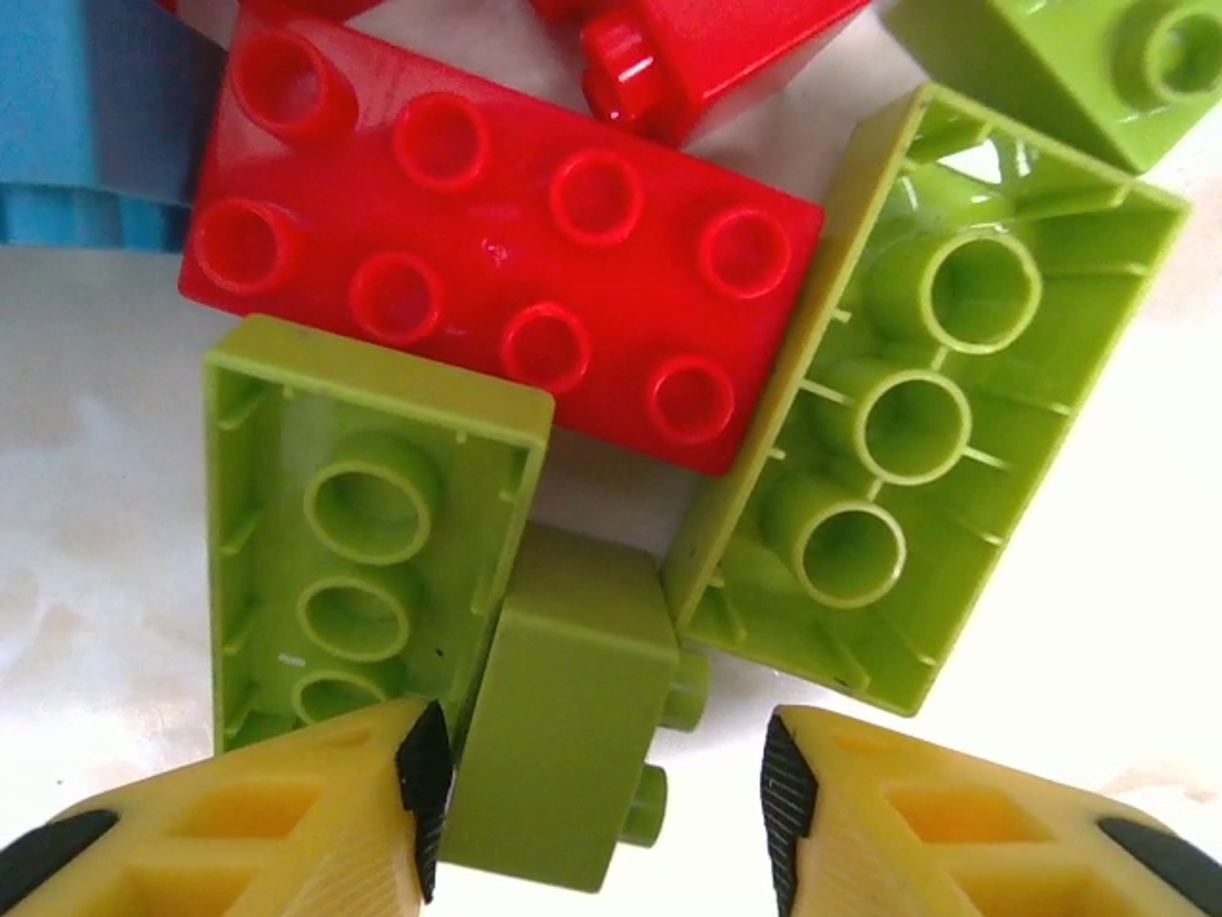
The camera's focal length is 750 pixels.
Operator: Can I get the width of the small lime brick in mm? Leave out the unit.
Robot: 19
Operator: Judging from the image, how far is the small lime brick seen at [571, 738] from the table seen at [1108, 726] in mm? Leave out the unit.
Robot: 91
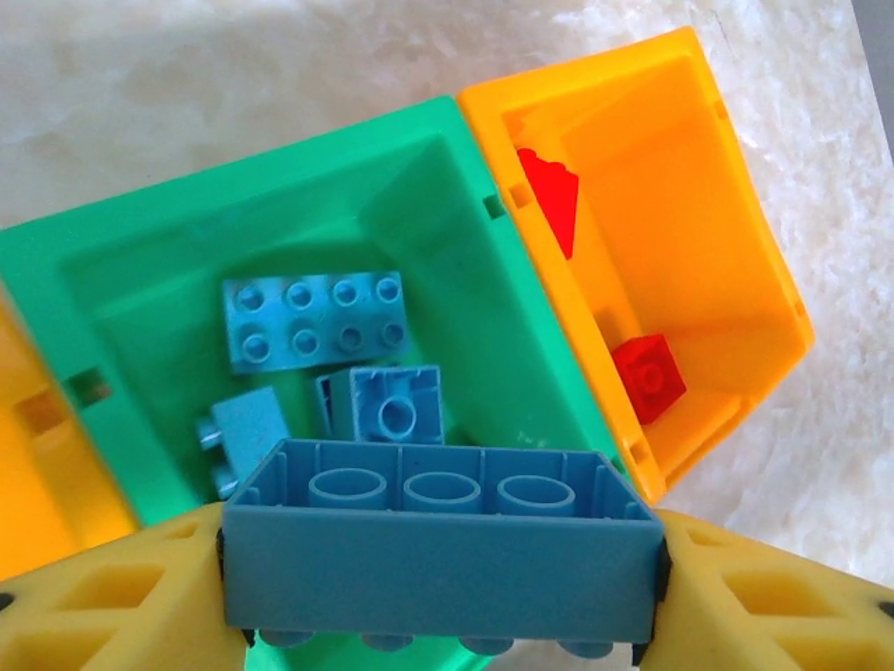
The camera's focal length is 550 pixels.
Operator: Judging from the image, how far is the blue brick seen at [440, 537] from the green bin seen at [421, 168] in mm? Leave out the unit.
Robot: 122
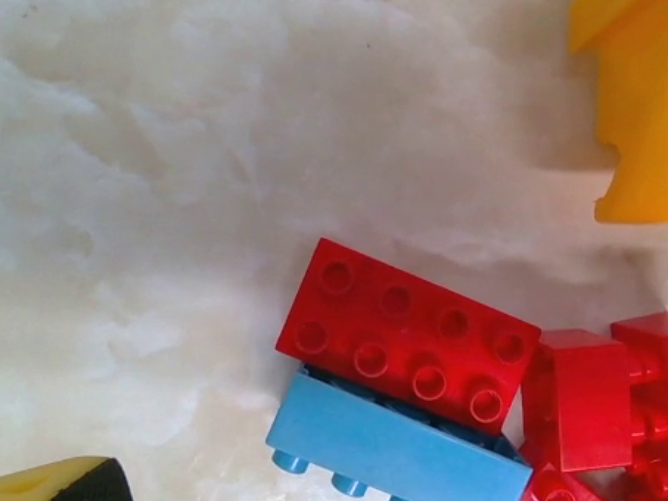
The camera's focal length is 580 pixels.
Operator: Judging from the image, how far is the red lego seen at [410, 333] from the light blue lego seen at [394, 454] in mm? Leave out the unit.
Robot: 31
